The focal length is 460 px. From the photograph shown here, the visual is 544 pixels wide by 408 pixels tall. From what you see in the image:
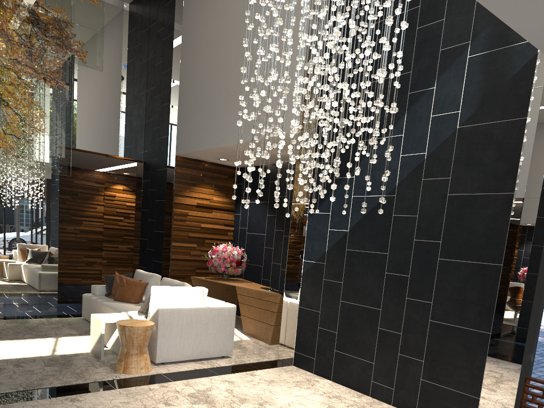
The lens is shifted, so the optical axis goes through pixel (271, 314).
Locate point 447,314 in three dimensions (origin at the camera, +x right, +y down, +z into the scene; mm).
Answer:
(1539, 6, 4028)

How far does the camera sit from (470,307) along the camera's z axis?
3858 mm

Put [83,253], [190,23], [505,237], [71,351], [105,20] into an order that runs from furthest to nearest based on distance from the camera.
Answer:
[83,253] > [105,20] > [190,23] > [71,351] > [505,237]

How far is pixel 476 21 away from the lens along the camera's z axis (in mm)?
3743

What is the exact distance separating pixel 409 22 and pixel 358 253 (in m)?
2.17

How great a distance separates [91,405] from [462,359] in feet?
10.4

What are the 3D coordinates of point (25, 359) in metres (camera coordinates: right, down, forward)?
(-2.65, 0.49, 4.93)

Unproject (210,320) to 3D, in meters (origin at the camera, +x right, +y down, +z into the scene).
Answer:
(-0.74, 0.08, 5.44)

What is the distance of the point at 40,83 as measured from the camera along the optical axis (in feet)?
22.5

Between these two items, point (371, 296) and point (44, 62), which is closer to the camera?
point (371, 296)

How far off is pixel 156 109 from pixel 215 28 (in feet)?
7.04

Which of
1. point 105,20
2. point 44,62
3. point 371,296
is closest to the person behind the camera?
point 371,296

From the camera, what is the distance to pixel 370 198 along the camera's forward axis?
465 cm

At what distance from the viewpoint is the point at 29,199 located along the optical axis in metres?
7.85

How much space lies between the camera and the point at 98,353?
522cm

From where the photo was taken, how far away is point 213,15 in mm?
6831

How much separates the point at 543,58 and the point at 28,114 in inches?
264

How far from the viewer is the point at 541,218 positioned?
3412mm

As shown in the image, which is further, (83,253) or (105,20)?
(83,253)

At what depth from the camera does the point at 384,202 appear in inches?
144

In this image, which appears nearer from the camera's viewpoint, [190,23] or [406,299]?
[406,299]

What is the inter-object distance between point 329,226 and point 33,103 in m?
5.04

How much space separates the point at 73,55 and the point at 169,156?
6.63ft
